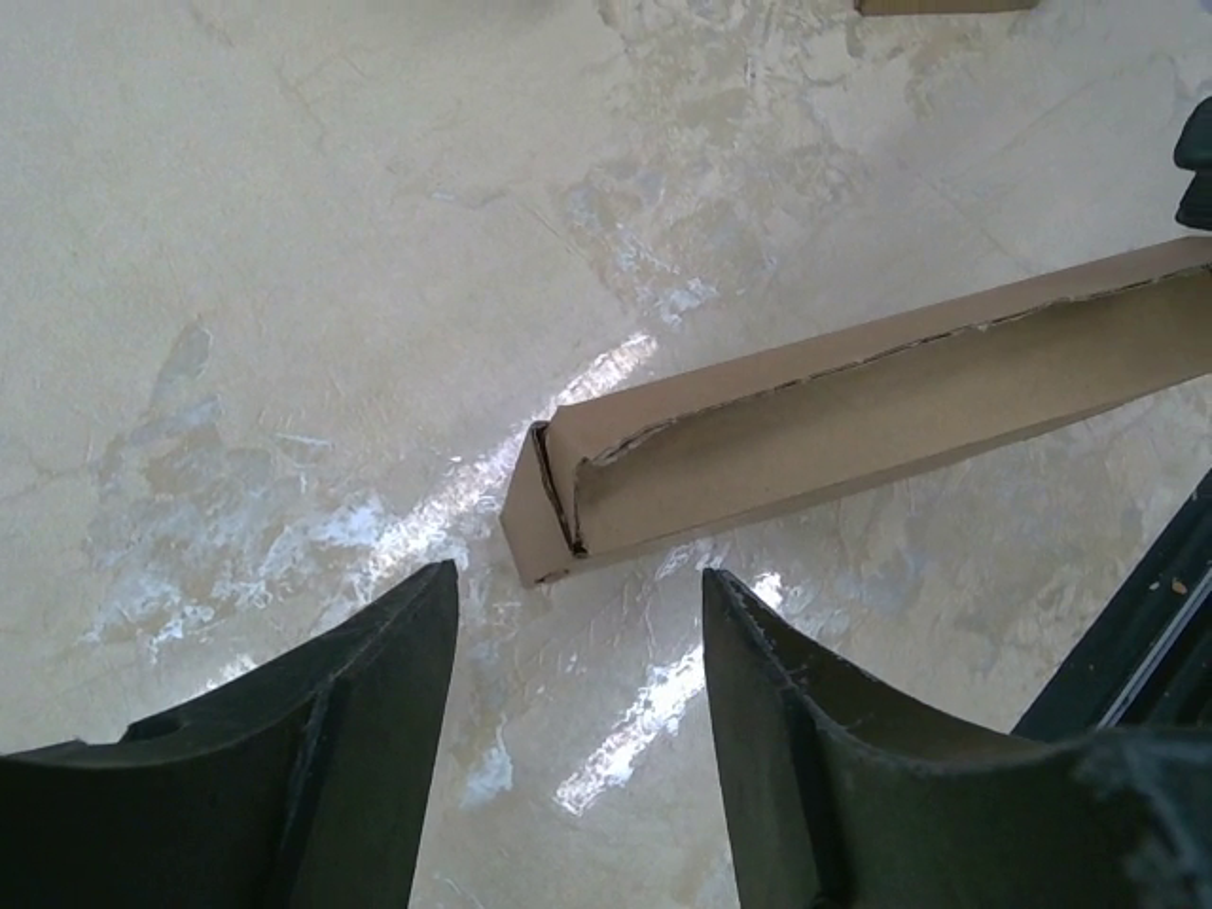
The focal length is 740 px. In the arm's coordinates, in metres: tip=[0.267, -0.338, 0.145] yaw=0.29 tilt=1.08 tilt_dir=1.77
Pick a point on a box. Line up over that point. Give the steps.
Box: pixel (815, 421)
Going straight down, the gripper lands at: (531, 608)
Offset right in the image ≈ 0.054 m
Offset up in the image ≈ 0.037 m
Image right, in the arm's axes = (cos(yaw), sin(yaw)) = (cos(0.29), sin(0.29)) = (0.958, 0.286)
Image up, in the arm's axes = (-sin(yaw), cos(yaw)) = (-0.286, 0.958)
Move = offset right · image right + offset up · image up = 0.054 · (0.958, 0.286) + 0.037 · (-0.286, 0.958) = (0.041, 0.051) m
Goal = tip + move = (0.267, -0.338) + (0.041, 0.051) = (0.308, -0.287) m
Length of the move = √(0.041² + 0.051²) = 0.065 m
Lined up before the move (within 0.02 m)? 0.065 ≥ 0.02, so no
